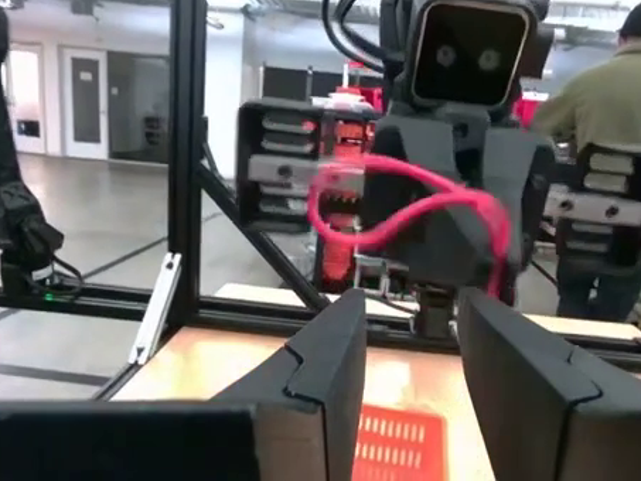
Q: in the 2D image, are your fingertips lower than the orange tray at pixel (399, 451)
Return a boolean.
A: false
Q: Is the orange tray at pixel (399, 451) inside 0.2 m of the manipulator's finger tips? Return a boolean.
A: false
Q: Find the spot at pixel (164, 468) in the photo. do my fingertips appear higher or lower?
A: higher
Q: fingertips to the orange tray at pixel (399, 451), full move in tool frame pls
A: right: 0.019 m, down: 0.280 m, forward: 0.219 m
